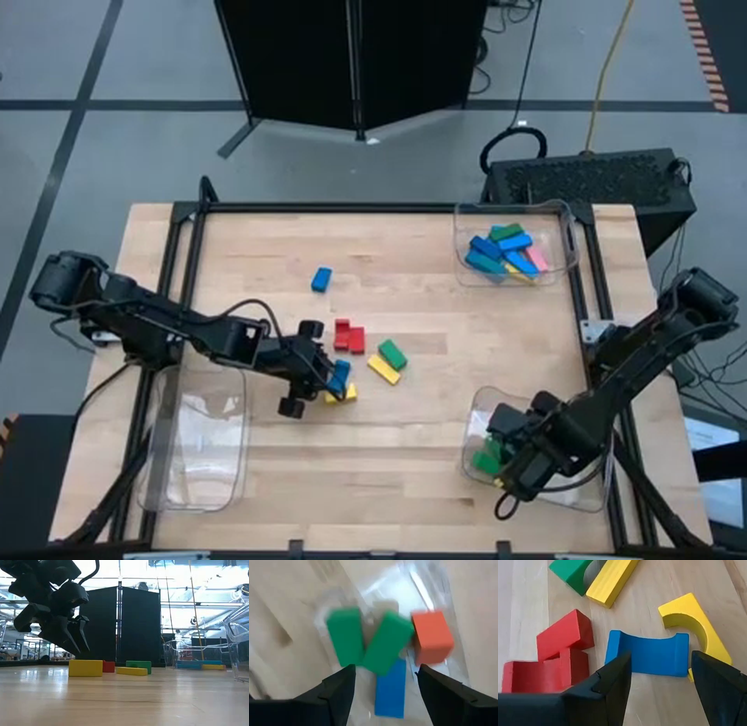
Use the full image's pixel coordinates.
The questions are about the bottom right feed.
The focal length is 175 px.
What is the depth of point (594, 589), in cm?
16.8
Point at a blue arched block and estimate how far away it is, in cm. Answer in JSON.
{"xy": [649, 653], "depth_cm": 14.1}
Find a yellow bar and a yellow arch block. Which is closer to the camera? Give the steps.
Yellow bar: at (615, 572), depth ≈ 17.0 cm
Yellow arch block: at (695, 624), depth ≈ 13.5 cm
Depths: 13.5 < 17.0
Closer: yellow arch block
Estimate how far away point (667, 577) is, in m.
0.173
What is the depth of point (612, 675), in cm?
7.3
